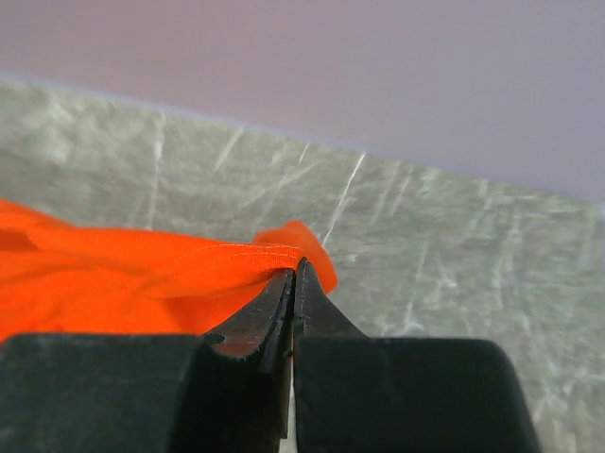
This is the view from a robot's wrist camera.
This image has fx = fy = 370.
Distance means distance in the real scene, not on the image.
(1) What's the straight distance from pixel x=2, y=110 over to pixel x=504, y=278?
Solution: 59.6 cm
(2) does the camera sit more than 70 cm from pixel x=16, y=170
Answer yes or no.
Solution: no
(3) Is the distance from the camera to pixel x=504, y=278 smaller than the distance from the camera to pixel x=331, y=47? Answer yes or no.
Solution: no
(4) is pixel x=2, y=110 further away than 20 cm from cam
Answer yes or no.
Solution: yes
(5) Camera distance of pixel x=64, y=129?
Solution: 40.3 cm
